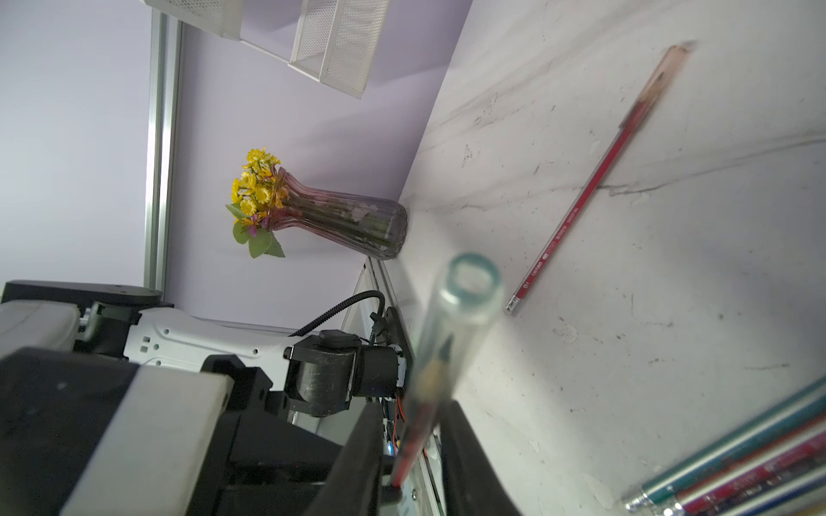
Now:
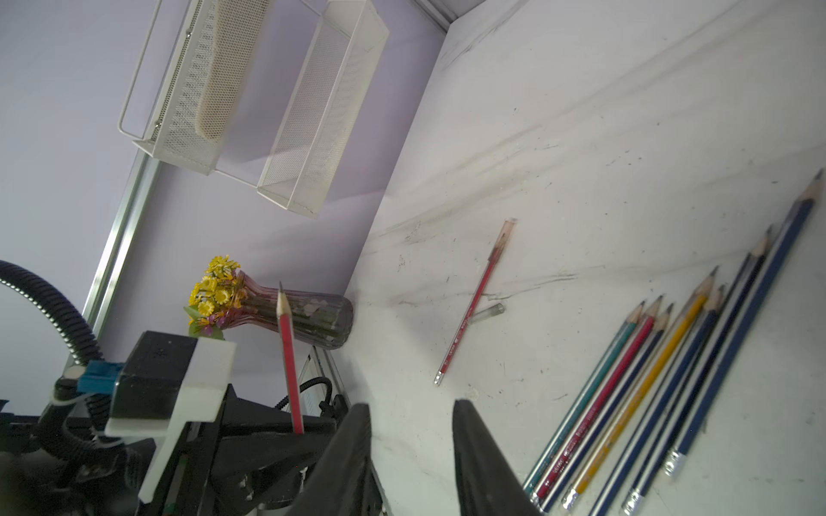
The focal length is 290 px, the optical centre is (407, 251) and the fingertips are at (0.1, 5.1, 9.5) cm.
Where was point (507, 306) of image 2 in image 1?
[648, 203]
